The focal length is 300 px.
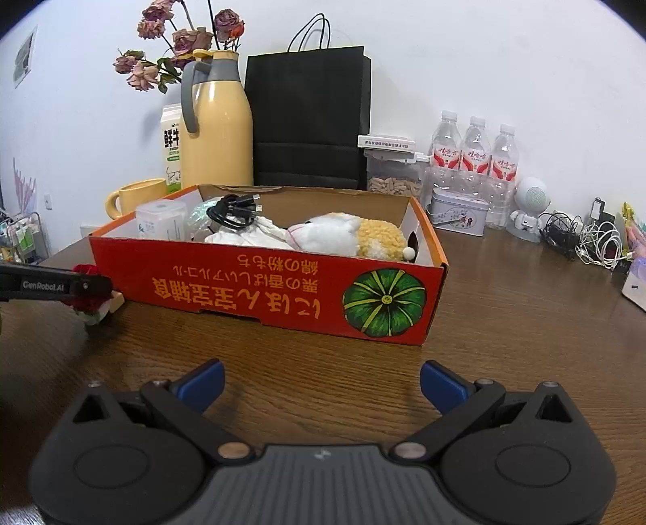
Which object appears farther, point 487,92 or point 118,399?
point 487,92

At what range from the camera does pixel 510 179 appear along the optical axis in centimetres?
48.4

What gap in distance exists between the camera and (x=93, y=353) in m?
0.19

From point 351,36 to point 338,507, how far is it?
73.1cm

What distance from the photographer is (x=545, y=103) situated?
0.41 m

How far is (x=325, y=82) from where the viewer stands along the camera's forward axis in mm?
455

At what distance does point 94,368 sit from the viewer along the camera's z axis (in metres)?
0.18

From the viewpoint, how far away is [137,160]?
0.77 meters

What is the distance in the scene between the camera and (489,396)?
0.08 m

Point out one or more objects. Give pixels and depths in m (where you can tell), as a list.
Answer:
- black cable (234, 212)
- plush toy (347, 234): 0.247 m

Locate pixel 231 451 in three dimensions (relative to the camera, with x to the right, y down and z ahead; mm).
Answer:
(-20, 34, 56)

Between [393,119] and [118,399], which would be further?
[393,119]

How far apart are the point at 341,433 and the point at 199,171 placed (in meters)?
0.46

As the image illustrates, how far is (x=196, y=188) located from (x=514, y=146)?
1.966 feet

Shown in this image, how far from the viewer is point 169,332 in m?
0.23

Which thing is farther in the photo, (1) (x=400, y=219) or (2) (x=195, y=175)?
(2) (x=195, y=175)

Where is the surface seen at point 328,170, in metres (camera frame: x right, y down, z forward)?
(0.008, -0.226, 0.533)

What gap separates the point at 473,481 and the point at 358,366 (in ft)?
0.54
